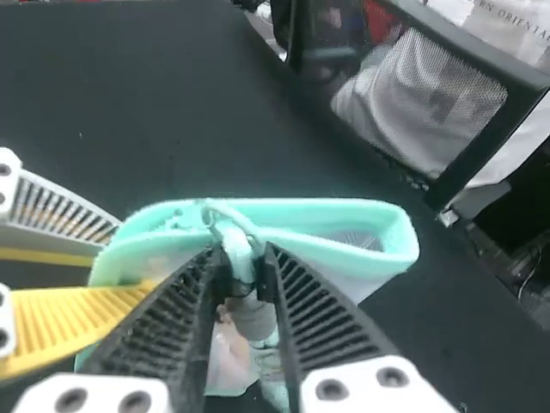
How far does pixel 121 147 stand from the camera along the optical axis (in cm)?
42.0

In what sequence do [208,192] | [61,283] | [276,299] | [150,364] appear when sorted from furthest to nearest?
[208,192], [61,283], [276,299], [150,364]

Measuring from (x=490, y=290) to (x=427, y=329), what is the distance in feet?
0.391

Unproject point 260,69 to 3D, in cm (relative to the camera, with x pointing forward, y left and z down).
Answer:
(60.2, 1.4, -20.2)

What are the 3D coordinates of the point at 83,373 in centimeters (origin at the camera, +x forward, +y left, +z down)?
(7.6, 3.6, 3.4)

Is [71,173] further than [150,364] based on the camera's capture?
Yes

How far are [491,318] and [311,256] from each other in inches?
14.84

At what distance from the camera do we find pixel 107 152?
1.345ft

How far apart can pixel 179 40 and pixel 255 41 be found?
13.2 cm

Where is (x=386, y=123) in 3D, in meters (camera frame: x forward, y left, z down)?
(0.718, -0.213, -0.141)

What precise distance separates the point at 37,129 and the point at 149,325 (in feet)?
1.282

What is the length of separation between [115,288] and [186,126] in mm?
350

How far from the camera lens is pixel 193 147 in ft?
1.487

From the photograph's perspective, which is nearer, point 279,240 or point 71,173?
point 279,240

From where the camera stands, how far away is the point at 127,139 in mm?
430

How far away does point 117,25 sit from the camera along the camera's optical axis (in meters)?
0.564

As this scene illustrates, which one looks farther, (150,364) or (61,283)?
(61,283)

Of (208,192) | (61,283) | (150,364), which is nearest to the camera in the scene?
(150,364)

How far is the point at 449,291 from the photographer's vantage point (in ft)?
1.449

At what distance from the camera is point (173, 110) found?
1.580 ft

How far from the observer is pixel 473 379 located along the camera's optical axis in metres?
0.379

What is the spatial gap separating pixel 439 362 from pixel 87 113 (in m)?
0.451

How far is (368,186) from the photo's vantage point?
0.508 m
